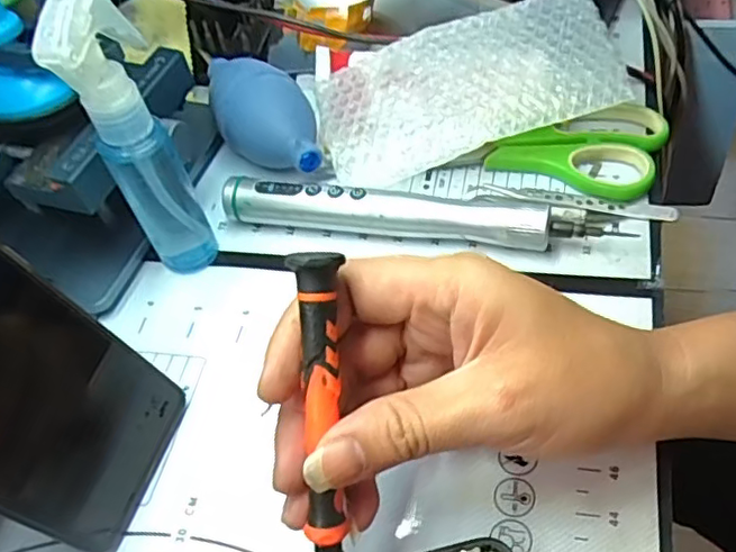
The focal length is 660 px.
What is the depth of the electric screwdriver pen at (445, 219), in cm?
33.7
